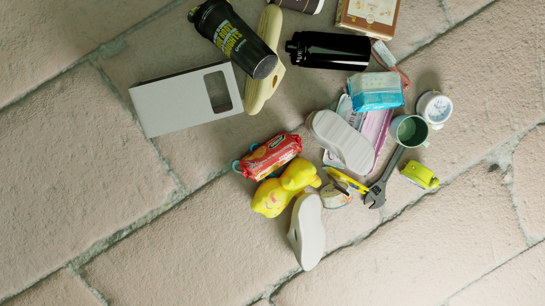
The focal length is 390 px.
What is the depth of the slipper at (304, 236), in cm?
108.5
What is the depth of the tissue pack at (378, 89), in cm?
98.9
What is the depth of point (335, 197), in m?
1.047
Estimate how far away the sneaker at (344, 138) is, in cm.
101.3
